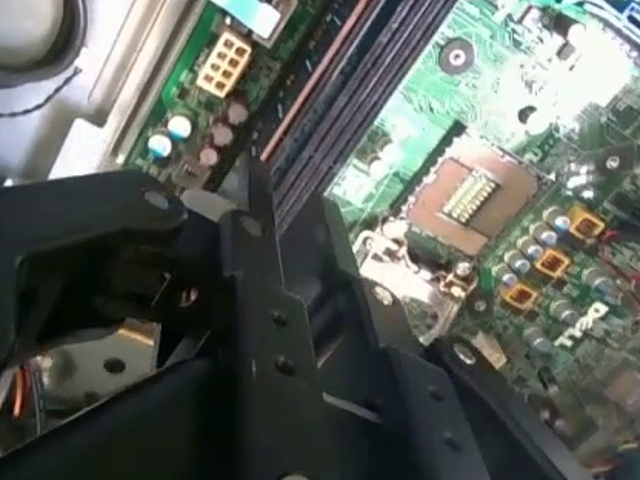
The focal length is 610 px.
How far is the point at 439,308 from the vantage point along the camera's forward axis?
0.250m

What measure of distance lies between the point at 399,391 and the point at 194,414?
3.0cm

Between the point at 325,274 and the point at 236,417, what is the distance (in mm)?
56

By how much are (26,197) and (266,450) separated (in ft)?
0.172

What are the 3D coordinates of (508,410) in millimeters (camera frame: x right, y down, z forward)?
(32, 29, 107)

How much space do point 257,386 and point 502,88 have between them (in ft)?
0.559

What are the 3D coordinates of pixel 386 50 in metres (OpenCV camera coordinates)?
(0.021, -0.061, 0.197)

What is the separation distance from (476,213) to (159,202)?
6.20 inches

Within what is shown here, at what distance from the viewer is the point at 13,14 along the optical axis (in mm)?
196

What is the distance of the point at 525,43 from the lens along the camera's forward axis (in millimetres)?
207

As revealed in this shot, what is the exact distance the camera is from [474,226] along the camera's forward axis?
0.238 meters

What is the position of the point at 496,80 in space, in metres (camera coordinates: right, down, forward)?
(0.060, -0.054, 0.212)

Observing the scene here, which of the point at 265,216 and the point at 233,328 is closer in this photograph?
the point at 233,328

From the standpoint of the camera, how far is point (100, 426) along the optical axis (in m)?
0.068

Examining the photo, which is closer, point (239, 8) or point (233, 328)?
point (233, 328)

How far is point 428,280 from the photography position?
0.245 m

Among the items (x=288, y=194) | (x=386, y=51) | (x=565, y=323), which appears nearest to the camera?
(x=386, y=51)

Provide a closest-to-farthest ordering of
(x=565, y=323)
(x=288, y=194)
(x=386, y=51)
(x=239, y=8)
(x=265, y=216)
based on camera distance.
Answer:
(x=265, y=216) → (x=239, y=8) → (x=386, y=51) → (x=288, y=194) → (x=565, y=323)

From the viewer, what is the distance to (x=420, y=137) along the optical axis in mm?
220

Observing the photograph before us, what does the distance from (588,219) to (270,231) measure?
16.4 cm

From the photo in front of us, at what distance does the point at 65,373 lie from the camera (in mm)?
268

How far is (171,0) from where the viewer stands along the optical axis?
19.6cm
